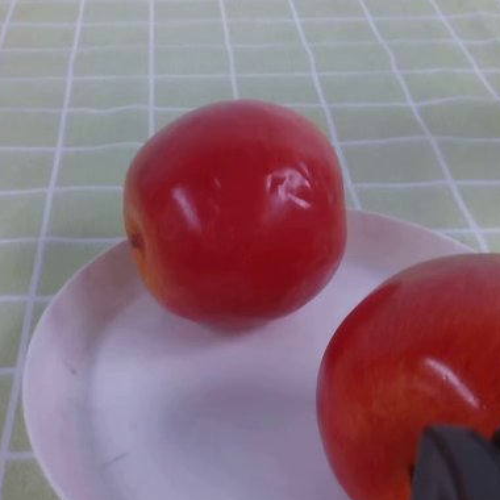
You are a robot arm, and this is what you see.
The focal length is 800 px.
The distance between the lens and the white plate is 27.1 centimeters.
The true width of the apple at column 236, row 200 is 7.3 centimeters.
The apple at column 236, row 200 appears at a camera distance of 24.5 centimeters.
The white plate at column 171, row 426 and the apple at column 236, row 200 are 8.0 centimeters apart.
